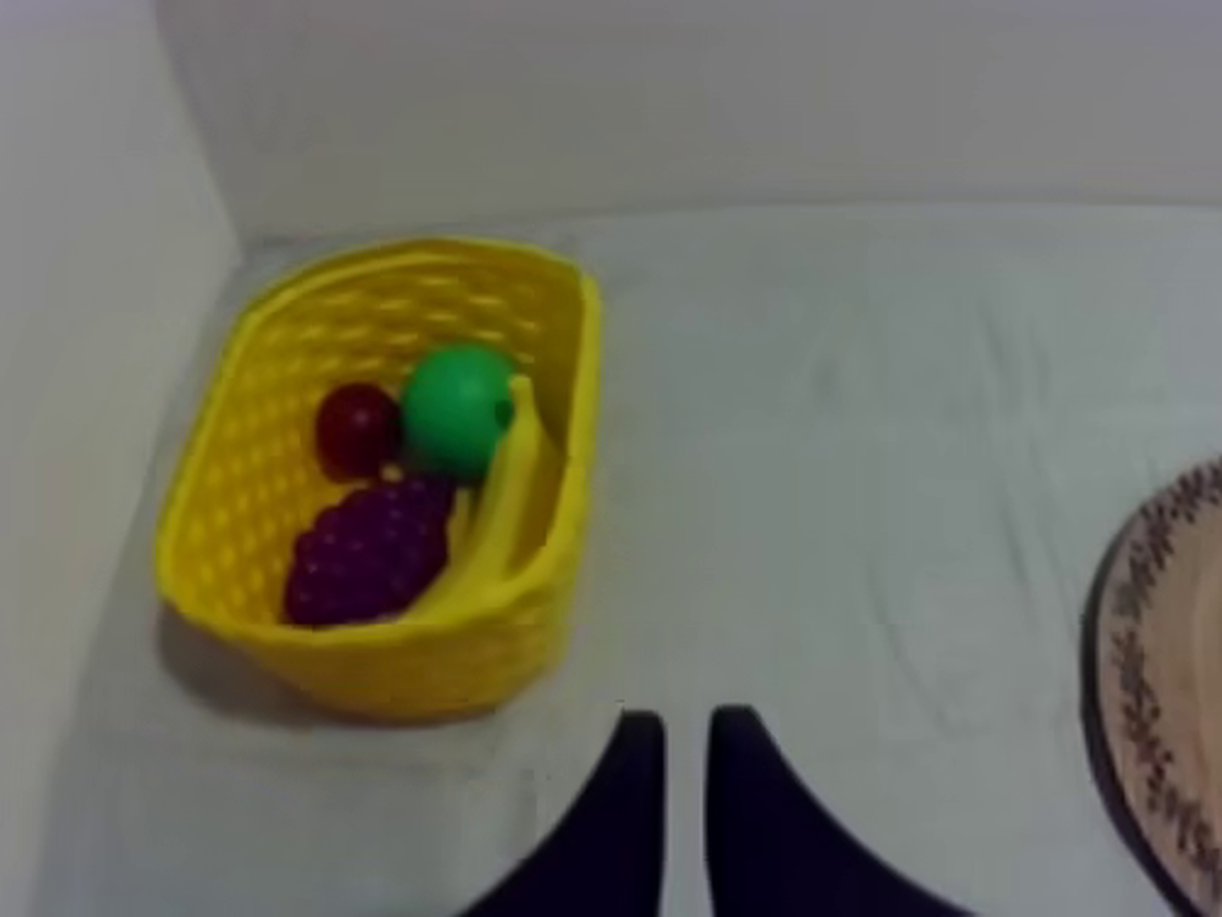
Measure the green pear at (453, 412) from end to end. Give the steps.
Actual size ≈ 6.7 cm
Endpoints: (431, 468), (480, 346)
Size in the image = sqrt((480 - 431)^2 + (468 - 346)^2) = 131 px
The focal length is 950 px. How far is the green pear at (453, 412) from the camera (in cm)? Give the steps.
Distance from the camera = focal length * actual size / size in the image = 950 * 6.7 / 131 = 48.6 cm
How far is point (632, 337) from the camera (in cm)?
57.0
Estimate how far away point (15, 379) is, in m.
0.41
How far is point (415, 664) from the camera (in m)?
0.35
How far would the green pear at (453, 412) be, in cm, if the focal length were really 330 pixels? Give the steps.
Distance from the camera = focal length * actual size / size in the image = 330 * 6.7 / 131 = 16.9 cm
